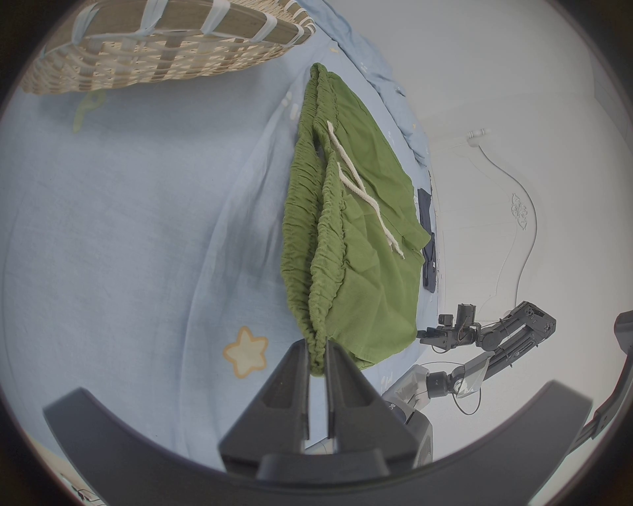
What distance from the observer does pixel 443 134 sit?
106.1 centimetres

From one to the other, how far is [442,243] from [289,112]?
110.3 centimetres

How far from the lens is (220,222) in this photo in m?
0.104

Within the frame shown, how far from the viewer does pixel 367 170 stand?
0.221 metres

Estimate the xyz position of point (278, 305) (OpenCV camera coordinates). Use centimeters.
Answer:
(-3.0, 4.1, 13.2)

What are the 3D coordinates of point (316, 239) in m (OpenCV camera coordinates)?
(0.000, -0.010, 0.121)

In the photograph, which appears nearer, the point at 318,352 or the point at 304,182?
the point at 318,352

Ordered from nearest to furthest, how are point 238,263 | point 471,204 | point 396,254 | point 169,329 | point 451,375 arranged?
1. point 169,329
2. point 238,263
3. point 396,254
4. point 451,375
5. point 471,204

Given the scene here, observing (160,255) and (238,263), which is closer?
(160,255)

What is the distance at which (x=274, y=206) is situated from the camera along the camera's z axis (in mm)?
137

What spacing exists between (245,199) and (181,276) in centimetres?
6.9

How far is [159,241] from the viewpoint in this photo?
76mm

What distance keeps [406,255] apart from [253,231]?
13.19 inches

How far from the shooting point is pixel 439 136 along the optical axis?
1084mm

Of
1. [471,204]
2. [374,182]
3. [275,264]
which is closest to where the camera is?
[275,264]

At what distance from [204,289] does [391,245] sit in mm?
263

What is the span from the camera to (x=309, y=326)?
92mm

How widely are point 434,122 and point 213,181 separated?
1975mm

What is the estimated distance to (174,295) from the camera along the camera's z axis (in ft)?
0.261

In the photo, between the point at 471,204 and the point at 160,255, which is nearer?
the point at 160,255

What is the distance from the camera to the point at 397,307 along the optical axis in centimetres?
26.5

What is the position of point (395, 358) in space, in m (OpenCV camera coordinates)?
(0.169, 0.225, 0.313)

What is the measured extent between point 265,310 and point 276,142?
0.146 m
